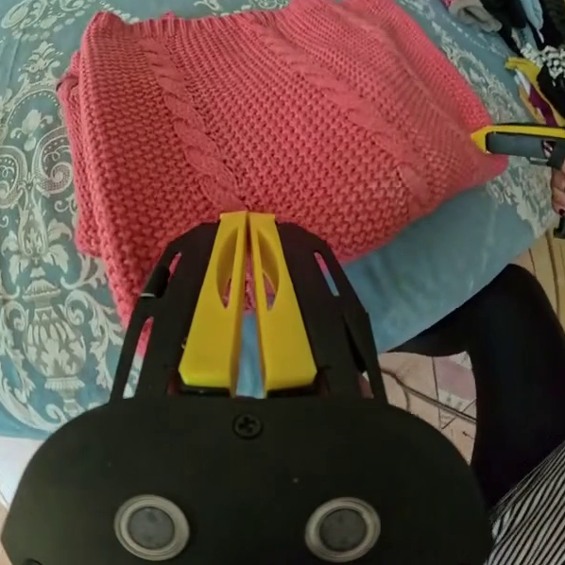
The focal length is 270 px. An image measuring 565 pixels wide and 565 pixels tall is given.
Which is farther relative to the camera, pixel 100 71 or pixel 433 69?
pixel 433 69

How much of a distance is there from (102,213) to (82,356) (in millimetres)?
144

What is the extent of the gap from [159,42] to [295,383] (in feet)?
1.166

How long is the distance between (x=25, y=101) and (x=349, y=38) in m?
0.441

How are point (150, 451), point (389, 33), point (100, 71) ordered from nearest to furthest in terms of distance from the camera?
point (150, 451)
point (100, 71)
point (389, 33)

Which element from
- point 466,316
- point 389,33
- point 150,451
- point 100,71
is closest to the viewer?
point 150,451

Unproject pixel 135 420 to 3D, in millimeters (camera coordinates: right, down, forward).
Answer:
(-31, 33, 50)

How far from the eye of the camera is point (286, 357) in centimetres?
7.4

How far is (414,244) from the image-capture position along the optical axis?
0.286 m

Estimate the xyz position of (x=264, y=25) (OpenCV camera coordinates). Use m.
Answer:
(-0.013, -0.330, 0.236)

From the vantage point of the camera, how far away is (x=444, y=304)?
300mm

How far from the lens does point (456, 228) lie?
0.307 meters

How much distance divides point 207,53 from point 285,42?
0.101 metres

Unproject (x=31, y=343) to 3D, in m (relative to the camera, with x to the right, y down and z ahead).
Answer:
(-0.240, 0.076, 0.185)

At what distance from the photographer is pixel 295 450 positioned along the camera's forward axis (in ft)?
0.170

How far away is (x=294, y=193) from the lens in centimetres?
19.2

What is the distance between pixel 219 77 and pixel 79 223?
203mm

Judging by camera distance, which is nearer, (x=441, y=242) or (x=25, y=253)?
(x=25, y=253)

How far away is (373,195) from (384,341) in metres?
0.162

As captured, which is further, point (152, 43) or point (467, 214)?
point (467, 214)

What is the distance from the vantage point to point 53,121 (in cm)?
19.1

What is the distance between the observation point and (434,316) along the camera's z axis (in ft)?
0.977

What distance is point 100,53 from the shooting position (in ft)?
0.505
